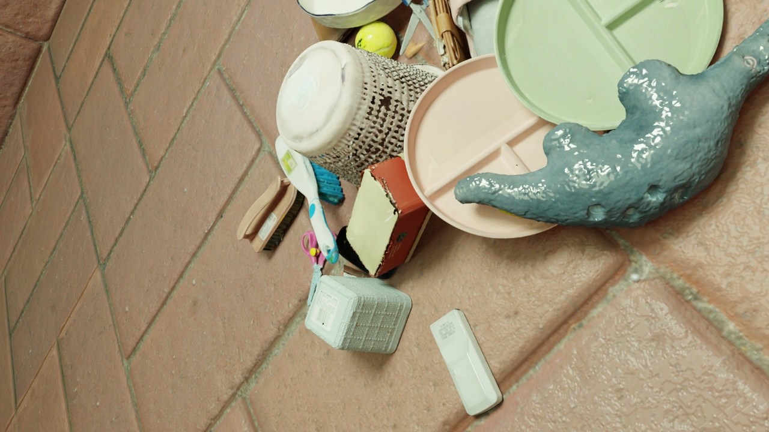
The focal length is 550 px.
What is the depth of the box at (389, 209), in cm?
72.7
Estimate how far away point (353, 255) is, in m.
0.827
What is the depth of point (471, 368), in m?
0.674
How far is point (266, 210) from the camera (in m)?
0.944
